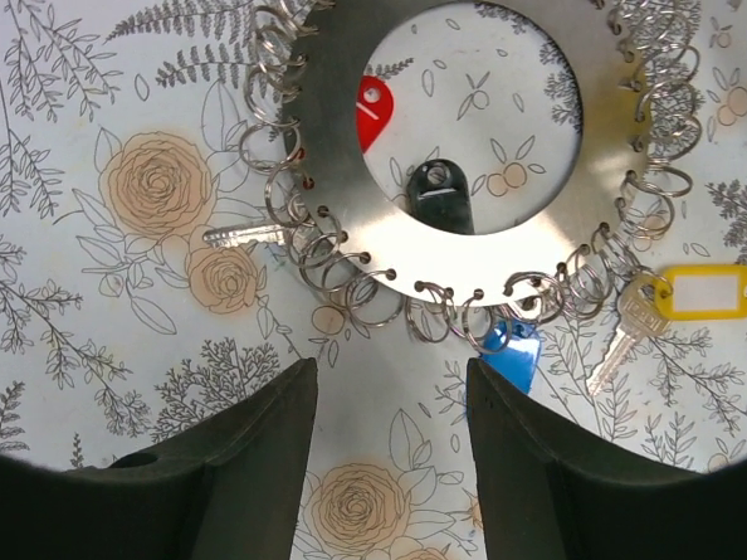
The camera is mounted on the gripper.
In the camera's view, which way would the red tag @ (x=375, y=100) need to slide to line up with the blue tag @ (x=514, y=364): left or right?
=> Right.
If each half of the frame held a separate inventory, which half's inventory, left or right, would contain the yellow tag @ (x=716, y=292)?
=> Right.
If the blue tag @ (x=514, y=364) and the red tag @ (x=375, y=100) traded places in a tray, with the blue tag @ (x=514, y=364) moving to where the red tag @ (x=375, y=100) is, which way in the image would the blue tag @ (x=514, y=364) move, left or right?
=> Left.
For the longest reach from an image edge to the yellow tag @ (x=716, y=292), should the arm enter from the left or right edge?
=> Left.
